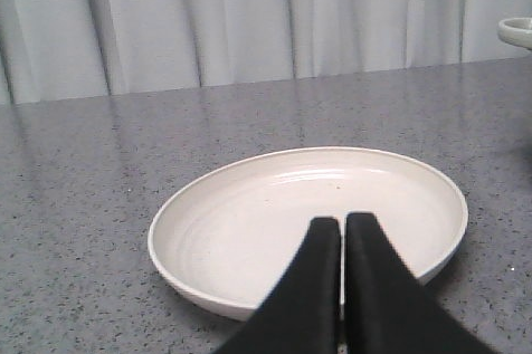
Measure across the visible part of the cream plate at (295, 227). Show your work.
Physical span ~ 18.9 cm
Edges: (152, 257), (462, 194)
Span in pixels = sqrt((462 - 152)**2 + (257 - 194)**2) = 316 px
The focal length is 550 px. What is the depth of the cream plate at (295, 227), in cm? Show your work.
Depth = focal length * physical span / span in pixels = 550 * 18.9 / 316 = 32.9 cm
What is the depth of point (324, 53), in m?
0.77
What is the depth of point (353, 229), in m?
0.11
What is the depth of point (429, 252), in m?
0.33
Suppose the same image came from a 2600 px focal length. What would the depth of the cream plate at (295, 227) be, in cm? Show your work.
Depth = focal length * physical span / span in pixels = 2600 * 18.9 / 316 = 155.5 cm
